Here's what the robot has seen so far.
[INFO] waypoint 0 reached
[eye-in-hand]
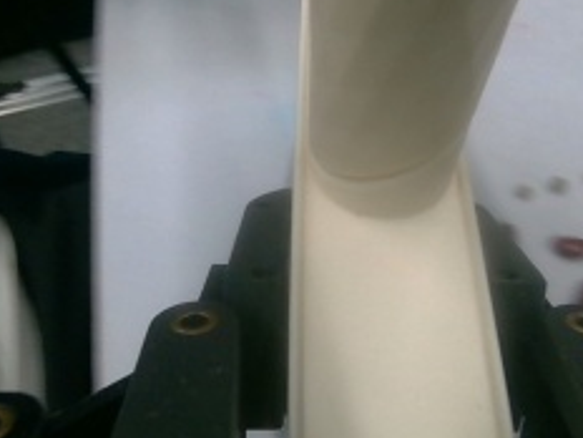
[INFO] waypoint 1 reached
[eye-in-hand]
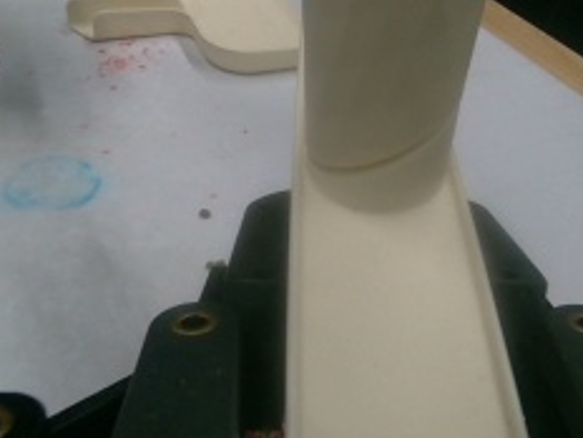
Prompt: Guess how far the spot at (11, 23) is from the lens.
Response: 16.4 inches

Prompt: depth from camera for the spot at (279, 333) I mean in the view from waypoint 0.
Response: 3.1 inches

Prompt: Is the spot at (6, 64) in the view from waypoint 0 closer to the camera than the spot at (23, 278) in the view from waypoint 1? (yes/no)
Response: no

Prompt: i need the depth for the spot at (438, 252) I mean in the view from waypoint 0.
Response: 3.3 inches

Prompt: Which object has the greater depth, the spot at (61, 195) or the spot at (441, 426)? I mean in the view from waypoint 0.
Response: the spot at (61, 195)

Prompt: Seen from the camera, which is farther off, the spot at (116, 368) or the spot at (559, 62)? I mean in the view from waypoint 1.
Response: the spot at (559, 62)

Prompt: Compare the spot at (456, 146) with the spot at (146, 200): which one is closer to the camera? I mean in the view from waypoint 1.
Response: the spot at (146, 200)

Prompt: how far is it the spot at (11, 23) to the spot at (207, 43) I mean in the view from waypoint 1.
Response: 6.0 inches

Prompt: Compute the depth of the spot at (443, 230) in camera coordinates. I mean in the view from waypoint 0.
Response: 3.4 inches

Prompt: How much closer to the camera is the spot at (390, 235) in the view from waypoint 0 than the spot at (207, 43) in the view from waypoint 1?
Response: 12.1 inches

